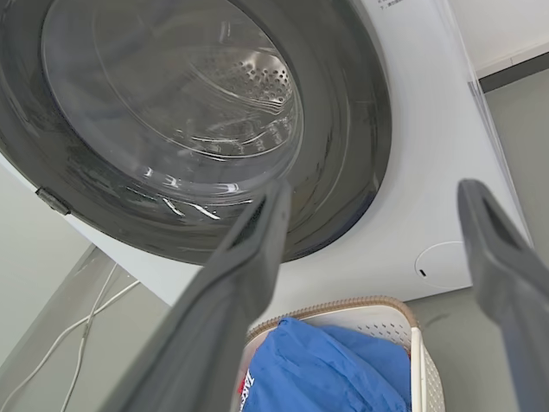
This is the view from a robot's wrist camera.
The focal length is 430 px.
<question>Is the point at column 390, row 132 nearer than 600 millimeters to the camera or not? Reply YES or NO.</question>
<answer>YES</answer>
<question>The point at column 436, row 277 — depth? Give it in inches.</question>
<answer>I'd estimate 24.6 inches.</answer>
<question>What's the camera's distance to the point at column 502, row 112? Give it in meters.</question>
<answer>The point at column 502, row 112 sits about 0.913 meters away.</answer>
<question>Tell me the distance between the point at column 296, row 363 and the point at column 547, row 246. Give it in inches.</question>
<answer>Around 16.9 inches, point to point.</answer>
